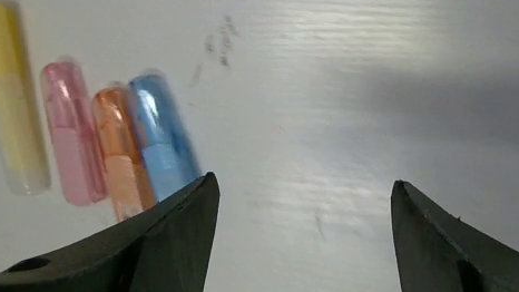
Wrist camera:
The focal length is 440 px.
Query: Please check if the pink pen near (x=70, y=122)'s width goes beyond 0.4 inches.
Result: Yes.
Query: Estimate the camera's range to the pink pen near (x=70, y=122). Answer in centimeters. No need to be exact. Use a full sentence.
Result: The pink pen near (x=70, y=122) appears at a camera distance of 25 centimeters.
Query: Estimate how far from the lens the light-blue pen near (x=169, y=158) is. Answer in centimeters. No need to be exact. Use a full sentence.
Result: From where the picture was taken, the light-blue pen near (x=169, y=158) is about 24 centimeters away.
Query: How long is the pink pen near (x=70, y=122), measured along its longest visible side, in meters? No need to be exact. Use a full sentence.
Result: The actual length of the pink pen near (x=70, y=122) is close to 0.09 meters.
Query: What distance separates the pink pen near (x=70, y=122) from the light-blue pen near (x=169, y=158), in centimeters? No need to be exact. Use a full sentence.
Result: The light-blue pen near (x=169, y=158) lies at a distance from the pink pen near (x=70, y=122) of about 7 centimeters.
